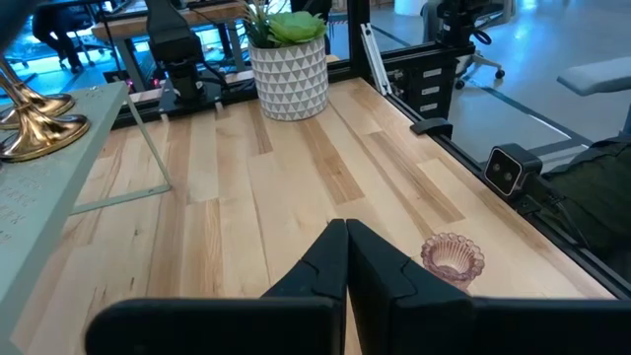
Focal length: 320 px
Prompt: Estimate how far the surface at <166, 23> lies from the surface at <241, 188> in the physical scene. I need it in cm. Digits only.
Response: 33.7

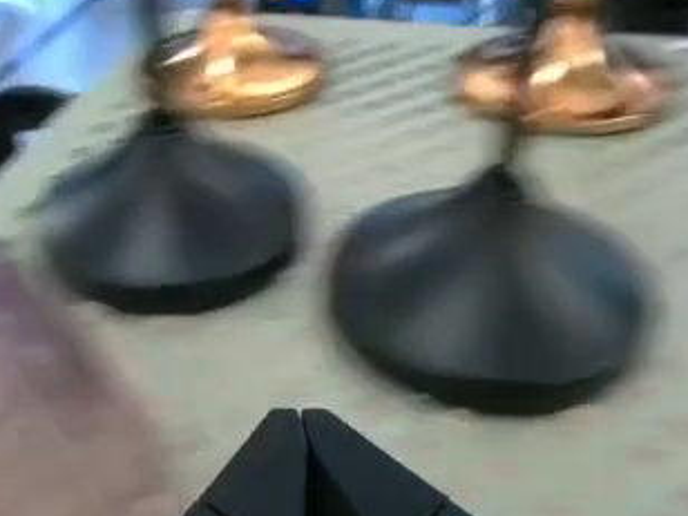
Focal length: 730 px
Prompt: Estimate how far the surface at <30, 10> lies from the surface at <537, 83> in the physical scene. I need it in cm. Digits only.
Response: 352.3

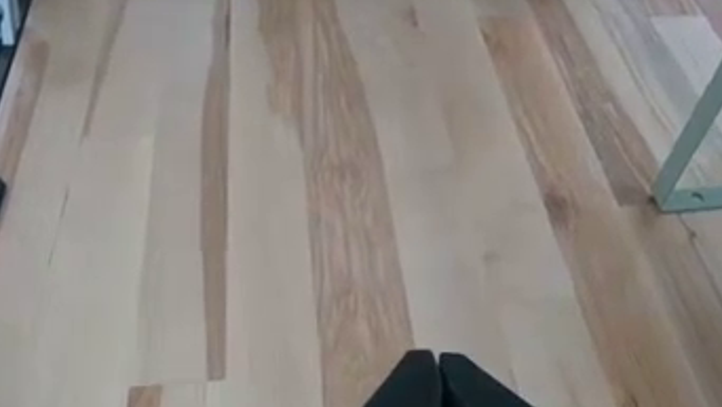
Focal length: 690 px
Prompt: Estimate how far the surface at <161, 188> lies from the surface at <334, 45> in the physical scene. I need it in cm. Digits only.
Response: 16.9

